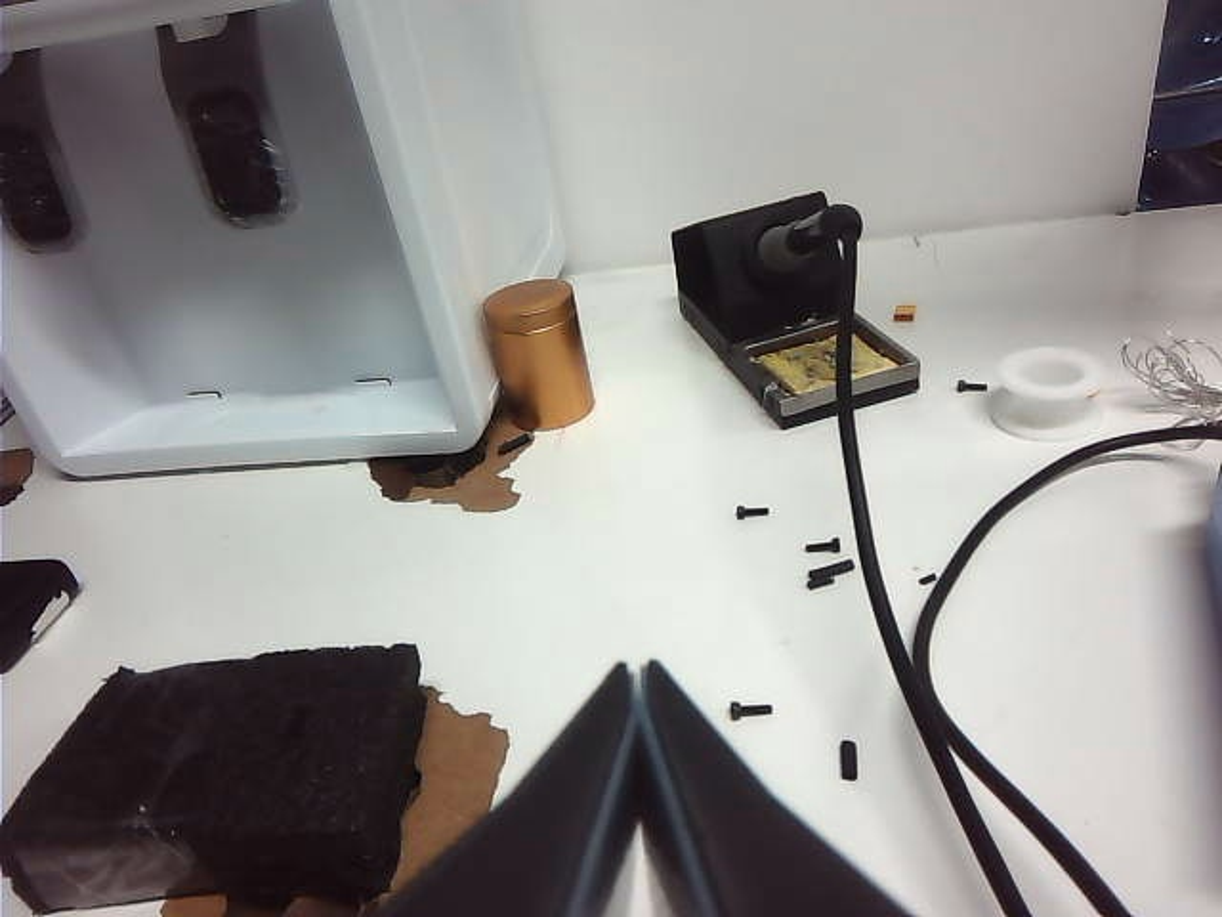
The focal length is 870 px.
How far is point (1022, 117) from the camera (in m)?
0.542
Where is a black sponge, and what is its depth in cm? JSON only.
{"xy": [231, 774], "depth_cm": 24.6}
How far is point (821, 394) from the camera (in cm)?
40.7
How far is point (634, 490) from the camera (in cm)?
38.8
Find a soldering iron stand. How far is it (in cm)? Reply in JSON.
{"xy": [793, 316], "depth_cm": 46.3}
